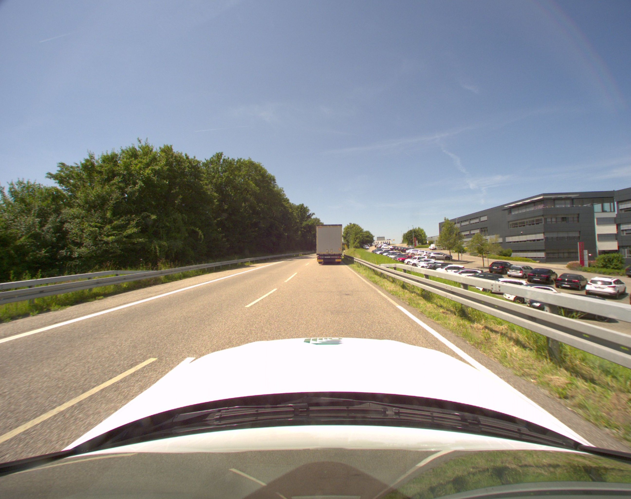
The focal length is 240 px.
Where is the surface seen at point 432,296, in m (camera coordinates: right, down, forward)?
(3.39, 1.43, 7.08)

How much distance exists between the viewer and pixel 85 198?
15210 mm

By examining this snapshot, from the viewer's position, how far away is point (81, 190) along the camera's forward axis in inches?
645

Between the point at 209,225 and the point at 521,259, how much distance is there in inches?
2216

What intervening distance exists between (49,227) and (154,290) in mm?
9100

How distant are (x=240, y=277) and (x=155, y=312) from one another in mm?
7760

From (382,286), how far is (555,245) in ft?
188

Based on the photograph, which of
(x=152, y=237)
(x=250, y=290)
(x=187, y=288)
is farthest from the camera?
(x=152, y=237)

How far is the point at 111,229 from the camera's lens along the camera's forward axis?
1490 cm

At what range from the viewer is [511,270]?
30541 mm

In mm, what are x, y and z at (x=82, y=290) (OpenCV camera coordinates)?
(-8565, 1486, 8500)

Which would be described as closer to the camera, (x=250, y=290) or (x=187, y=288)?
(x=250, y=290)

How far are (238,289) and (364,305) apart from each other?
5450mm

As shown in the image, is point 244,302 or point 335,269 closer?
point 244,302

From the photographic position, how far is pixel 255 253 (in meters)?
42.9

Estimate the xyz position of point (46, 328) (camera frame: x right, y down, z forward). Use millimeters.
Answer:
(-5755, 1661, 4964)

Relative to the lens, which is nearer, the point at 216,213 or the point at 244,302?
the point at 244,302

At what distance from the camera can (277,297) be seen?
7605mm

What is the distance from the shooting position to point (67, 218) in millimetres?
14924

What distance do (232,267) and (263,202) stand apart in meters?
24.9

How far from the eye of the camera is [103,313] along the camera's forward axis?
20.2 ft

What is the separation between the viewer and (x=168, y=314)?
5860mm

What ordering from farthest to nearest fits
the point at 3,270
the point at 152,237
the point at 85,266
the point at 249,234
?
the point at 249,234 > the point at 152,237 > the point at 85,266 > the point at 3,270
